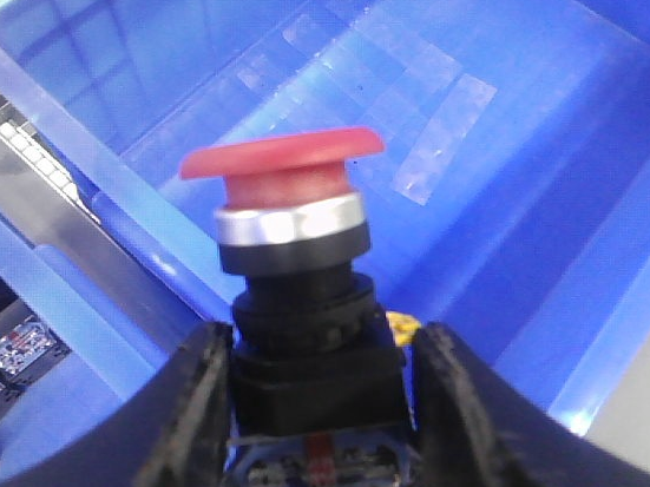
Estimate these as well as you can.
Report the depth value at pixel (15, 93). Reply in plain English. 0.254 metres.
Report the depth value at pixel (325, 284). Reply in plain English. 0.104 metres.
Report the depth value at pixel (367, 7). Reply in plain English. 0.493 metres.
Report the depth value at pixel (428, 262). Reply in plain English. 0.412 metres.
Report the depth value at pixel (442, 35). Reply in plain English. 0.487 metres.
